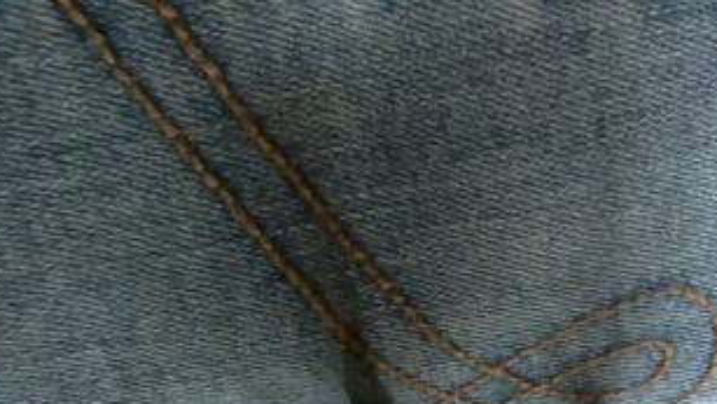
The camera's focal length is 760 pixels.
Relative to the camera, the point at (192, 323) sits at a depth of 3.7 inches.
The estimated depth of the back pocket at (444, 155) from the camera is 3.1 inches.
The 3D distance between the point at (192, 323) and the point at (493, 176) comes to 1.6 inches.
From the point at (288, 251) to the point at (195, 190) it is 0.5 inches.
The image puts the point at (195, 190) at a depth of 3.2 inches.
